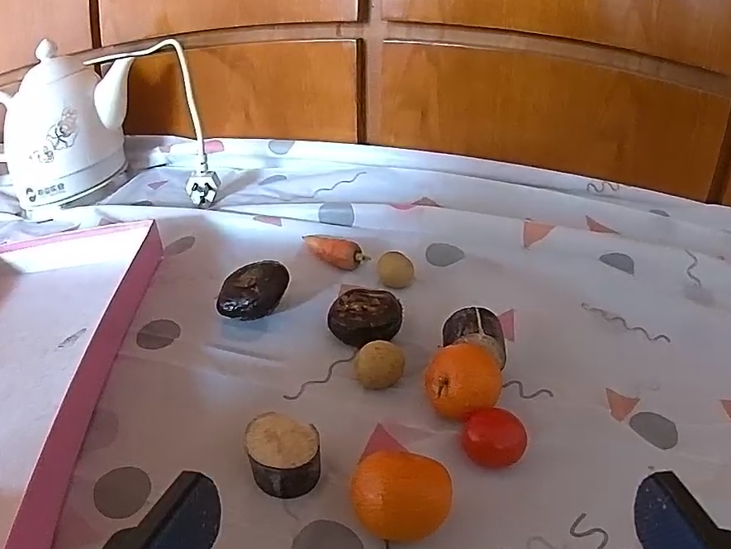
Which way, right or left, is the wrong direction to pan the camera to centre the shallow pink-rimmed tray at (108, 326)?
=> Right.
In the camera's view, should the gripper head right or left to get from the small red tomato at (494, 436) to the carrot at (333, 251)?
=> Left.
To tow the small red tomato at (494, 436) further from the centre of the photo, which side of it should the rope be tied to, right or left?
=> Right.
